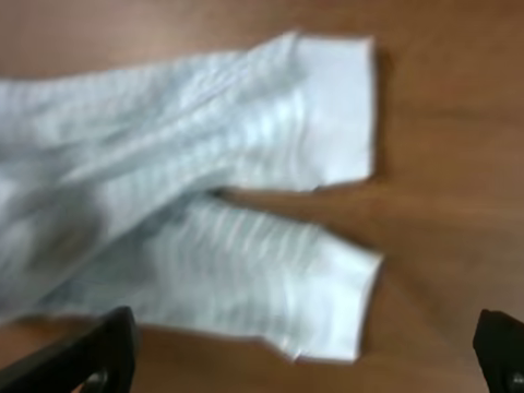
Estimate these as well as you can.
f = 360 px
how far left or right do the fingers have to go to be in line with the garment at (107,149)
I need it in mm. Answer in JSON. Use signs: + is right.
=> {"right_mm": -127}
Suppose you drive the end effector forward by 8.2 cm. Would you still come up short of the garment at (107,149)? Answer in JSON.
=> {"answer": true}
